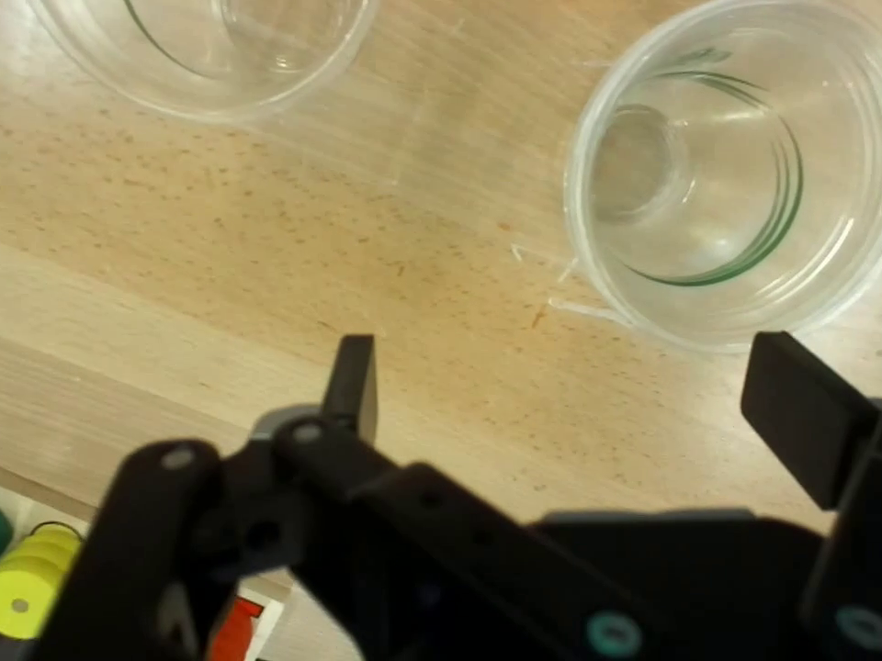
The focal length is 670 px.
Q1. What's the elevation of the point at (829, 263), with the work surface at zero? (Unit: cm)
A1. 10

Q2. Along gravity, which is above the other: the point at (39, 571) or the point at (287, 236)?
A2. point at (39, 571)

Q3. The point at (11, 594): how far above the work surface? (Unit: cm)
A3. 5

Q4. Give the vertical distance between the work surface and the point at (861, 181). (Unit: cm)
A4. 10

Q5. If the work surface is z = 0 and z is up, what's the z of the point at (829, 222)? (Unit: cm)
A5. 9

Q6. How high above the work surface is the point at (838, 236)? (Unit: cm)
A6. 10

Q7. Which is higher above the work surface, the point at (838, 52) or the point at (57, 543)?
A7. point at (838, 52)

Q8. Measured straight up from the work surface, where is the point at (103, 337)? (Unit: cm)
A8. 0

